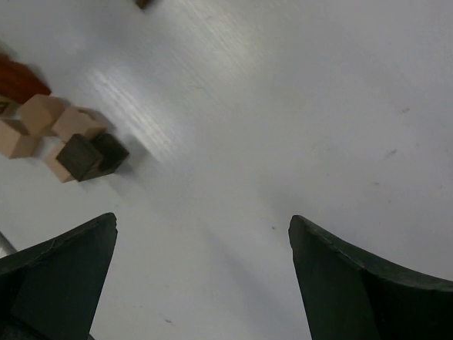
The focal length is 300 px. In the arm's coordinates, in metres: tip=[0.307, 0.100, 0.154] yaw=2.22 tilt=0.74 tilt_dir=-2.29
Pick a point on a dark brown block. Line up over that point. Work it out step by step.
Dark brown block: at (8, 77)
Going straight down, the gripper lands at: (236, 179)
Gap right in the image: about -0.217 m
Gap up in the image: about 0.098 m
Image right, in the arm's axes = (cos(yaw), sin(yaw)) = (cos(2.22), sin(2.22)) = (-0.605, 0.797)
Image up, in the arm's axes = (-sin(yaw), cos(yaw)) = (-0.797, -0.605)
Move = gap right * image right + gap up * image up = -0.217 * (-0.605, 0.797) + 0.098 * (-0.797, -0.605) = (0.053, -0.232) m
Goal = tip + move = (0.307, 0.100) + (0.053, -0.232) = (0.360, -0.132) m
Length of the move = sqrt(0.053^2 + (-0.232)^2) = 0.238 m
Lined up already (within 0.02 m)? 0.238 >= 0.02, so no
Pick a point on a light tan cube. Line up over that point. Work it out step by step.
Light tan cube: at (10, 139)
Going straight down, the gripper lands at: (236, 179)
Gap right in the image: about -0.220 m
Gap up in the image: about 0.040 m
Image right, in the arm's axes = (cos(yaw), sin(yaw)) = (cos(2.22), sin(2.22)) = (-0.605, 0.797)
Image up, in the arm's axes = (-sin(yaw), cos(yaw)) = (-0.797, -0.605)
Move = gap right * image right + gap up * image up = -0.220 * (-0.605, 0.797) + 0.040 * (-0.797, -0.605) = (0.101, -0.200) m
Goal = tip + move = (0.307, 0.100) + (0.101, -0.200) = (0.408, -0.100) m
Length of the move = sqrt(0.101^2 + (-0.200)^2) = 0.224 m
Lined up already (within 0.02 m)? 0.224 >= 0.02, so no
